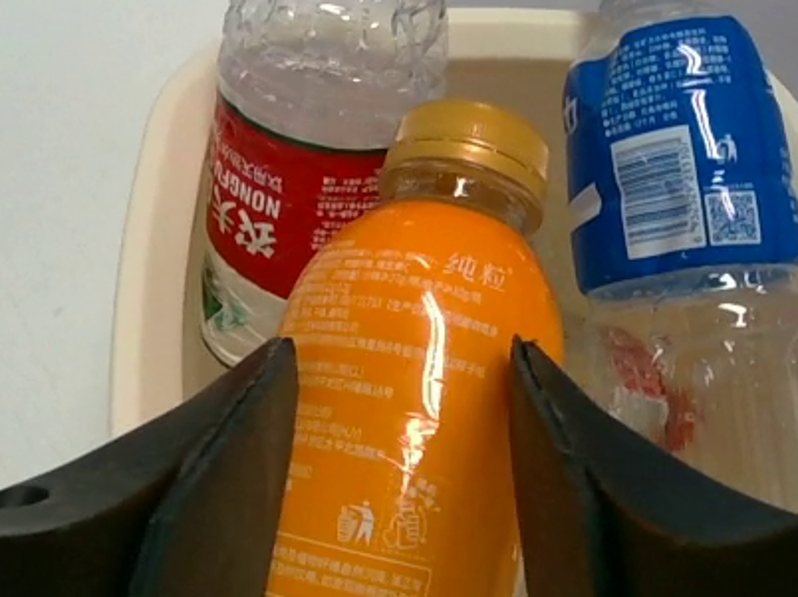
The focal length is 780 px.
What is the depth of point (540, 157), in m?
0.176
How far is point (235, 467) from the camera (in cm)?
10.3
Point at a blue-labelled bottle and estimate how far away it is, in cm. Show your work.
Position in the image: (687, 235)
Endpoints: (572, 216), (796, 207)
Size in the image = sqrt((796 - 572)^2 + (216 - 207)^2) = 224 px
Physical size ≈ 5.8 cm
Depth = focal length * physical size / size in the image = 780 * 5.8 / 224 = 20.2 cm
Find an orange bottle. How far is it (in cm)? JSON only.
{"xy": [398, 542], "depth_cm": 13.0}
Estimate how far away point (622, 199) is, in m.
0.208
